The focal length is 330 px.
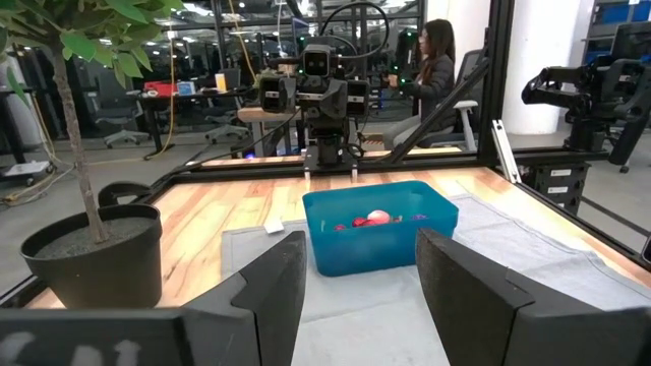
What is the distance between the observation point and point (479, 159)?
0.769 meters

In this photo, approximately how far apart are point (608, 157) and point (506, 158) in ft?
0.806

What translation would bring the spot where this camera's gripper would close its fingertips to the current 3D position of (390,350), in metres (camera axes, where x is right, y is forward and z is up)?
(0.045, 0.188, -0.130)

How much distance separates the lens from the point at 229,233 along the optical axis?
528mm

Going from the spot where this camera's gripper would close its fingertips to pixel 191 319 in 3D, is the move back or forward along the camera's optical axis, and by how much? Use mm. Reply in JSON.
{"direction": "back", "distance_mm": 72}

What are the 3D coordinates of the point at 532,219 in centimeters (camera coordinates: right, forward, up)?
(32.3, 51.8, -5.2)

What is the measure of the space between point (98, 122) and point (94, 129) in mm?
114

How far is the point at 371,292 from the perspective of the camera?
14.70 inches

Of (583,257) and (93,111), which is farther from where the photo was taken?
(93,111)

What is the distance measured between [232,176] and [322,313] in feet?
1.674

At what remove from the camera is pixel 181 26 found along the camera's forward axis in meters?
3.900

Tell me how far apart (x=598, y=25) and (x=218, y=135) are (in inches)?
184.14

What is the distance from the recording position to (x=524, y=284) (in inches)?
2.63

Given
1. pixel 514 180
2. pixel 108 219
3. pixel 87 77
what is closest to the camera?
pixel 108 219

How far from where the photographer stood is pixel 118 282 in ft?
1.046

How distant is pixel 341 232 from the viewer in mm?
379

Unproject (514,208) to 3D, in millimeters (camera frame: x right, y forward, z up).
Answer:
(315, 557, -39)

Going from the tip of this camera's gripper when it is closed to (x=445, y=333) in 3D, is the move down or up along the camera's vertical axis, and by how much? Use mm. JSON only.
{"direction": "down", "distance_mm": 19}

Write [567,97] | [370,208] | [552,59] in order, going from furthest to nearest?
[552,59]
[567,97]
[370,208]

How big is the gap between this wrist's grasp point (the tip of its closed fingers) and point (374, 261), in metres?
0.306

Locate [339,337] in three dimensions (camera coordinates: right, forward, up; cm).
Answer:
(1.0, 31.4, -14.4)

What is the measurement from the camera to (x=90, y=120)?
437.0 cm

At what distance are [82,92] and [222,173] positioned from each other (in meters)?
4.705

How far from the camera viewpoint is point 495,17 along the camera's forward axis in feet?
2.190

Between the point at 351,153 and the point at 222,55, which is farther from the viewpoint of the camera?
the point at 222,55

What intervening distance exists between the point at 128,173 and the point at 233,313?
3.799 meters
